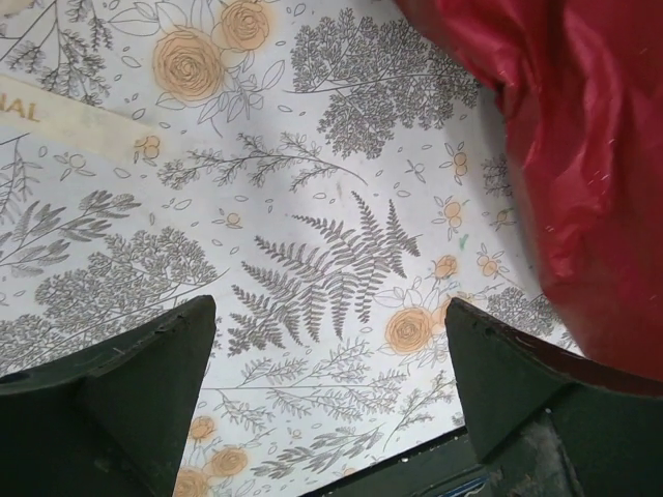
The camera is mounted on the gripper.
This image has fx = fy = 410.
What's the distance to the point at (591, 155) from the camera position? 8.4 inches
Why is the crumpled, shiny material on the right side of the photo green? It isn't green; it's red.
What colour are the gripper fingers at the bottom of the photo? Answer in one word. Black
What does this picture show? Two dark gripper fingers reach over a pale surface printed with ferns, leafy sprigs and flowers, with a shiny red crumpled material at the upper right and a pale strip with lettering at the left.
